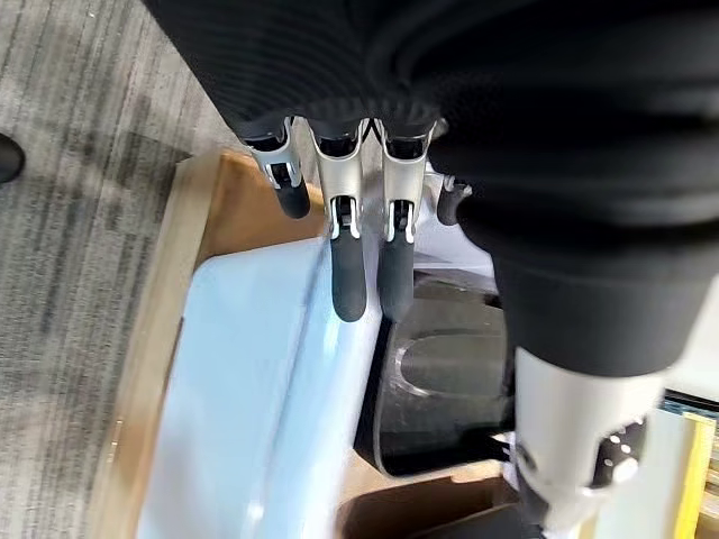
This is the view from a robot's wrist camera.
What's the distance to the surface at [123, 44] from the camera position?
[a] 52.8 centimetres [b] 31.2 centimetres [c] 89.4 centimetres [d] 151.4 centimetres
=> a
How far is the surface at [143, 194] from the surface at [415, 84]?
[a] 41.6 centimetres [b] 63.7 centimetres [c] 97.5 centimetres [d] 27.2 centimetres
=> b
quick check: the surface at [82, 96] or the surface at [415, 84] closer to cam?
[a] the surface at [415, 84] [b] the surface at [82, 96]
=> a
Need the closer of the surface at [321, 426] and the surface at [394, 102] to the camera.
[a] the surface at [321, 426] [b] the surface at [394, 102]
=> b
Quick one: the surface at [143, 194] or the surface at [553, 354], which is farther out from the camera?
[a] the surface at [143, 194] [b] the surface at [553, 354]
=> a
